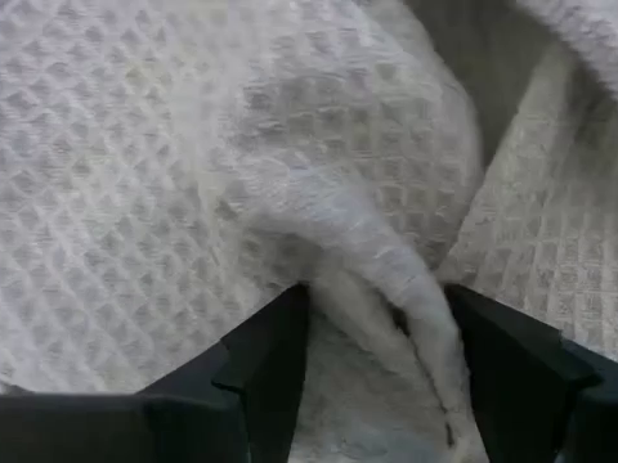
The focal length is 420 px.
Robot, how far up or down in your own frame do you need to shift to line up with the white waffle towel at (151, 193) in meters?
Up: 0.029 meters
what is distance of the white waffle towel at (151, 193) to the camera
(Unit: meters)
0.109 meters
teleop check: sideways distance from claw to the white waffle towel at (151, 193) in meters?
Left: 0.058 meters
